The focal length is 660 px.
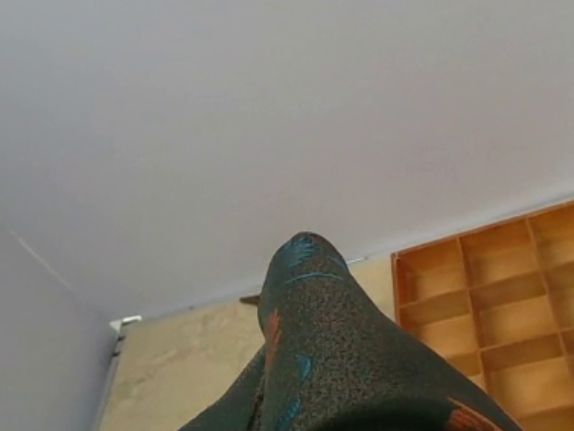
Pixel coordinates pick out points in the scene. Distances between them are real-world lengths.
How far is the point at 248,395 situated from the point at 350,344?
0.081ft

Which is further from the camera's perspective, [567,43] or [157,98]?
[157,98]

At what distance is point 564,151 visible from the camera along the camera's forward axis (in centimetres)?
78.8

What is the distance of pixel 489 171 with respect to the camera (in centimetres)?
82.0

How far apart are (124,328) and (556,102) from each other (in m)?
0.72

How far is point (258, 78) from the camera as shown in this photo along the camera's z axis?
76.6cm

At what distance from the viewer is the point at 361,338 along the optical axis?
92 mm

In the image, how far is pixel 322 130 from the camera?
2.636 feet

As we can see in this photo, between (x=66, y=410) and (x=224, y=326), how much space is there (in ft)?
0.81

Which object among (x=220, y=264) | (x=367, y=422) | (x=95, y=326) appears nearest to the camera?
(x=367, y=422)

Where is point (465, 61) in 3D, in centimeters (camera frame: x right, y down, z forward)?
(20.0, -17.2, 72.6)

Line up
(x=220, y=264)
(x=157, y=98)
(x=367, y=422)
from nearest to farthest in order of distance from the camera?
(x=367, y=422) → (x=157, y=98) → (x=220, y=264)

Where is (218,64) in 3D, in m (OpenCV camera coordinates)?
(-0.077, -0.171, 0.759)

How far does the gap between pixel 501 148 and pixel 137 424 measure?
601 millimetres

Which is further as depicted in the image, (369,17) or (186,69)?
(186,69)

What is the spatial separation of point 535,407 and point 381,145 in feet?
1.17

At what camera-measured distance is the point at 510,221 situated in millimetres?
763

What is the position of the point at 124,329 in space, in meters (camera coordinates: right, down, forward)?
(-0.256, 0.182, 1.051)

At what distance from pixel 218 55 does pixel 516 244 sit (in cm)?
41.6

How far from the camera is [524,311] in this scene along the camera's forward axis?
0.72 metres

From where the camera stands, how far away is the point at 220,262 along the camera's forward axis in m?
0.96

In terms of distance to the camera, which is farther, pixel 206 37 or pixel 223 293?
pixel 223 293

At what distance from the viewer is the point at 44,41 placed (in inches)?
30.01
